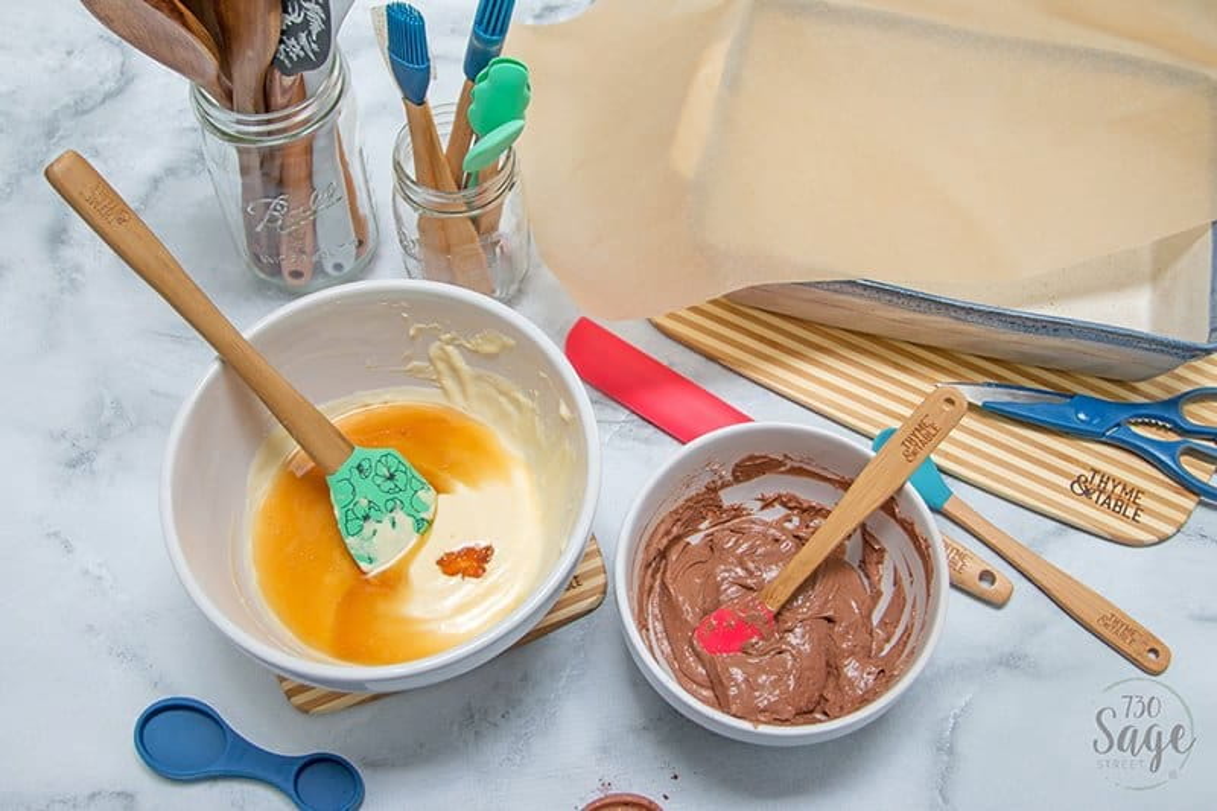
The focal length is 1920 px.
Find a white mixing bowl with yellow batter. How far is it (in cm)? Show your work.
Location: (381, 362)
Opposite edges: (168, 542), (578, 381)
Size in the image = sqrt((578 - 168)^2 + (542 - 381)^2) = 440 px
Physical size ≈ 23.1 cm
Distance from the camera = focal length * physical size / size in the image = 1920 * 23.1 / 440 = 100.8 cm
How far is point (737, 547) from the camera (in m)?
1.051
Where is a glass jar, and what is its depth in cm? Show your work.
Location: (294, 181)
Opposite edges: (282, 81), (318, 288)
Size in the image = sqrt((318 - 282)^2 + (288 - 81)^2) = 210 px
Physical size ≈ 11.8 cm
Distance from the camera = focal length * physical size / size in the image = 1920 * 11.8 / 210 = 107.9 cm
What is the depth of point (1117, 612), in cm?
105.3
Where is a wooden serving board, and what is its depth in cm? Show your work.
Location: (552, 621)
Opposite edges: (294, 706), (607, 582)
Size in the image = sqrt((607 - 294)^2 + (706 - 582)^2) = 337 px
Physical size ≈ 18.1 cm
Distance from the camera = focal length * physical size / size in the image = 1920 * 18.1 / 337 = 103.1 cm
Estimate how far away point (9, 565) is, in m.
1.065
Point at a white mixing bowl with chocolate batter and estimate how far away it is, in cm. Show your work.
Location: (741, 551)
Opposite edges: (644, 490), (911, 682)
Size in the image = sqrt((911 - 644)^2 + (682 - 490)^2) = 329 px
Physical size ≈ 17.5 cm
Distance from the camera = focal length * physical size / size in the image = 1920 * 17.5 / 329 = 102.1 cm
